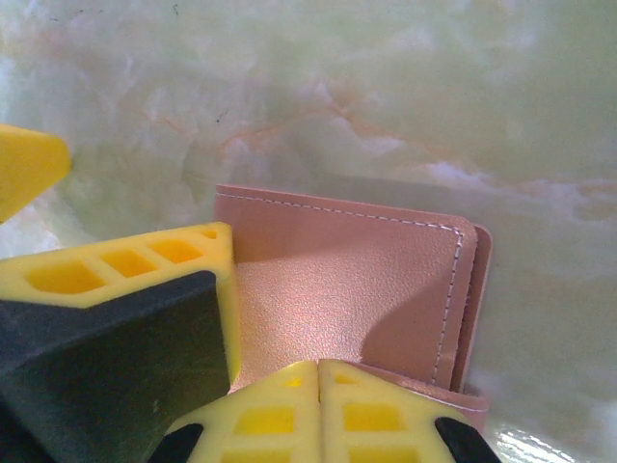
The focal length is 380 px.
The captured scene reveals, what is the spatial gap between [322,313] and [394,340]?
2.2 centimetres

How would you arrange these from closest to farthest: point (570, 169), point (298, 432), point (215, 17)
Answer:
point (298, 432), point (570, 169), point (215, 17)

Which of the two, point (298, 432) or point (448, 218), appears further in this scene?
point (448, 218)

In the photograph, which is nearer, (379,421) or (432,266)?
(379,421)

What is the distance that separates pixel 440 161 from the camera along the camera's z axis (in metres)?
0.097

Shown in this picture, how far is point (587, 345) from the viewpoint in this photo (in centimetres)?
8.6

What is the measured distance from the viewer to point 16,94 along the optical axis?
17.1 cm

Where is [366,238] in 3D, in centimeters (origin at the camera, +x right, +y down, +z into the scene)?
(1.5, 0.2, 10.3)

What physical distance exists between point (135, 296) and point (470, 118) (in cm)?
8.5

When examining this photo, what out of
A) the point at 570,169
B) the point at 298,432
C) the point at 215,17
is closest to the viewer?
the point at 298,432

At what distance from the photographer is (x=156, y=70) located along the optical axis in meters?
0.135

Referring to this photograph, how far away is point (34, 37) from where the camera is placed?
16.2 cm

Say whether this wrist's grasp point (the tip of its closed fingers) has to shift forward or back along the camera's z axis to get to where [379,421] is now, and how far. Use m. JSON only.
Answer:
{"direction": "back", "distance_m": 0.020}

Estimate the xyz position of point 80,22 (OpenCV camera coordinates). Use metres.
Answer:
(-0.093, -0.084, 0.149)

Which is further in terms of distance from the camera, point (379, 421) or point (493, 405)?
point (493, 405)

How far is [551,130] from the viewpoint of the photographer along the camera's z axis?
8.6cm

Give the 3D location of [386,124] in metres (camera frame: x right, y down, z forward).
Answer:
(0.020, -0.029, 0.102)

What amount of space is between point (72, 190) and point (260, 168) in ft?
0.312

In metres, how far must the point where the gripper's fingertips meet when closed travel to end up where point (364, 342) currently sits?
0.019

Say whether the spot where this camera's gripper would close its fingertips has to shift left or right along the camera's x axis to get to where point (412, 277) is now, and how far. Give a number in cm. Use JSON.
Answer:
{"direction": "right", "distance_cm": 2.5}

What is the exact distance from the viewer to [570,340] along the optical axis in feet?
0.287

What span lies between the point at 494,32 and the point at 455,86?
0.57 inches

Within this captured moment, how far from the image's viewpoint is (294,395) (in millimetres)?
73

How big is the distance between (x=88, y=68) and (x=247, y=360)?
131 mm

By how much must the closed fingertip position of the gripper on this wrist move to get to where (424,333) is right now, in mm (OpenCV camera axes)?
(28, -10, 6)

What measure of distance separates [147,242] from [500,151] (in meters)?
0.086

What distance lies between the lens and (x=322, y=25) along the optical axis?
0.352 feet
